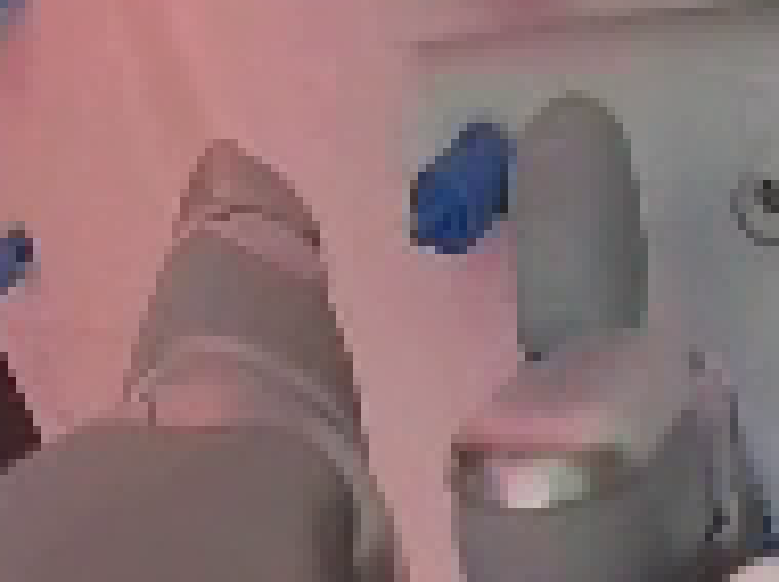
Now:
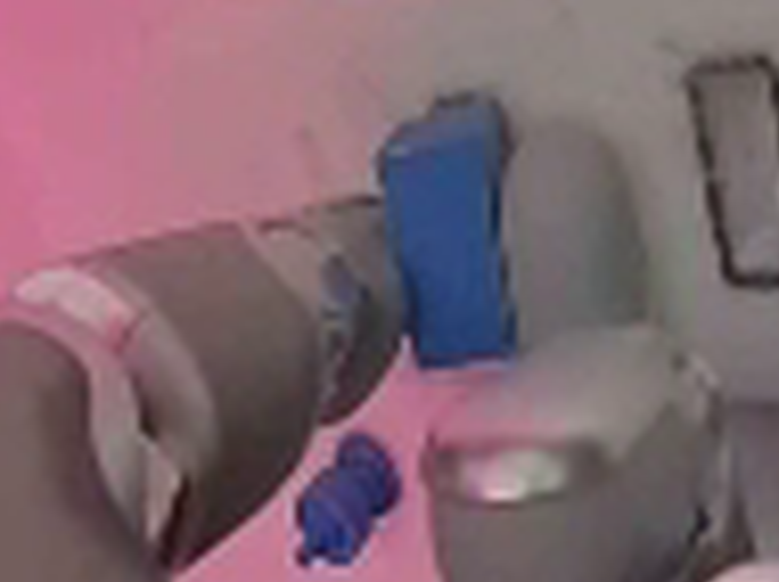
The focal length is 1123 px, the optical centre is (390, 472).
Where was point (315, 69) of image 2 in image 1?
out of view
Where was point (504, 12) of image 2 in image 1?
out of view
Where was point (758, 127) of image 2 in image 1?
out of view
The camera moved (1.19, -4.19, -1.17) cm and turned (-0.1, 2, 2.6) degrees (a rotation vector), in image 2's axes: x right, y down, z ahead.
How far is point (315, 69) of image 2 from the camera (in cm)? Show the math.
Same point in image 1: out of view, so can't triangulate
Estimated depth ≈ 14.8 cm
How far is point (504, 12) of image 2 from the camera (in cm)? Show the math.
Same point in image 1: out of view, so can't triangulate
Estimated depth ≈ 12.6 cm
